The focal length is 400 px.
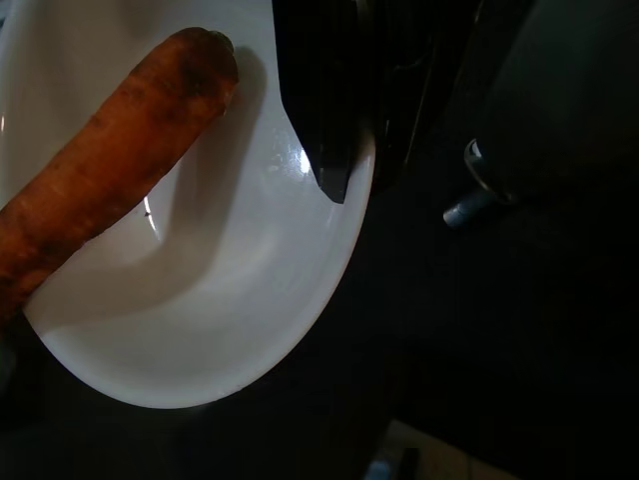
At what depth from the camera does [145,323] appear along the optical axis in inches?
5.49

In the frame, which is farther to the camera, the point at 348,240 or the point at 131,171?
the point at 131,171

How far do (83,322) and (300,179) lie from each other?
8.9 cm

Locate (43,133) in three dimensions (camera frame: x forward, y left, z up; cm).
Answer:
(14.7, 10.3, 4.3)

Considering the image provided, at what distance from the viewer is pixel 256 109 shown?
0.433 feet

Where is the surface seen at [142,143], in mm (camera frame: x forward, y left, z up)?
(121, 55, 32)

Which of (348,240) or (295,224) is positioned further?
(295,224)

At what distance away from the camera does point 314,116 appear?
7.0cm

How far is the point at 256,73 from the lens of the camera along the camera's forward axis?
12.9 centimetres

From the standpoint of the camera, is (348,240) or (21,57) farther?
(21,57)

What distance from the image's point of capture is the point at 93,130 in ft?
0.397

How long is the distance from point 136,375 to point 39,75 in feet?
0.377

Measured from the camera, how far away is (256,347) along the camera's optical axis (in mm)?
105

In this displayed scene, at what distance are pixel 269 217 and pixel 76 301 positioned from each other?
7.6 centimetres

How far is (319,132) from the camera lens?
0.236 ft

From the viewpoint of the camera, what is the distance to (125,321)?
0.140 meters

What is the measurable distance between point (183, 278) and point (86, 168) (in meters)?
0.050

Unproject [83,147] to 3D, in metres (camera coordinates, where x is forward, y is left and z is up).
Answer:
(0.122, 0.073, 0.031)

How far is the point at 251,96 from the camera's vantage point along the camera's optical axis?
132 mm

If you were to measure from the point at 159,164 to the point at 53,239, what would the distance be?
4.2 centimetres
